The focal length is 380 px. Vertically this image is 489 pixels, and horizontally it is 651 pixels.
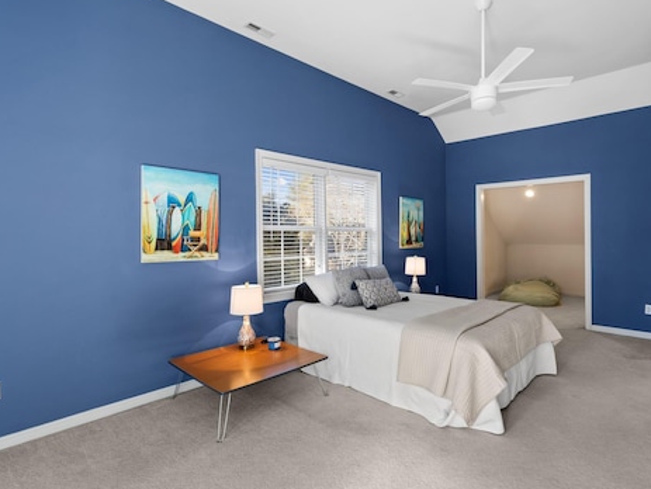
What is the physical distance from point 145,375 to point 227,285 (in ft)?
3.07

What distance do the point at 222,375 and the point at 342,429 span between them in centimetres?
90

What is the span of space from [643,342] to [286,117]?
16.2ft

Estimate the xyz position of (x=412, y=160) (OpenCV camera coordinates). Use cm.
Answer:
(135, -129, 560)

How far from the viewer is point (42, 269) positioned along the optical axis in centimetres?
268

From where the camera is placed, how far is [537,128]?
5.22 m

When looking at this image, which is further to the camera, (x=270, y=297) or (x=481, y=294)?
(x=481, y=294)

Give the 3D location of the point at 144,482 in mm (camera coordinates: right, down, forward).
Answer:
(-963, 1278, 2178)

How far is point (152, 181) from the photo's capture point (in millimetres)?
3103

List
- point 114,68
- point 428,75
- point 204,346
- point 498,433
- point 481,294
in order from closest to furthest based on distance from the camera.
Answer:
1. point 498,433
2. point 114,68
3. point 204,346
4. point 428,75
5. point 481,294

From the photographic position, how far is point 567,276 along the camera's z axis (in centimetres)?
700

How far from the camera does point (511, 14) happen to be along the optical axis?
305cm

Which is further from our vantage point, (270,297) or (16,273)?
(270,297)

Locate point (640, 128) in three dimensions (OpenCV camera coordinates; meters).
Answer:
(3.96, -1.46, 4.35)

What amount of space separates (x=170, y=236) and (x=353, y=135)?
2.58 metres

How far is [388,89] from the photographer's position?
4.83m

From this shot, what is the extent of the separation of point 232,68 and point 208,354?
260 centimetres

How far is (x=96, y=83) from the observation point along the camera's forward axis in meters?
2.84

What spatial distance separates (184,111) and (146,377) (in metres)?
2.20

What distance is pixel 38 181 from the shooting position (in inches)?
104

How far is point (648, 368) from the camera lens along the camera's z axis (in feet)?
11.3

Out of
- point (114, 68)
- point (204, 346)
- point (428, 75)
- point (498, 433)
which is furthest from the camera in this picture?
point (428, 75)

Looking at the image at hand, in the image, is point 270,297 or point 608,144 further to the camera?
point 608,144
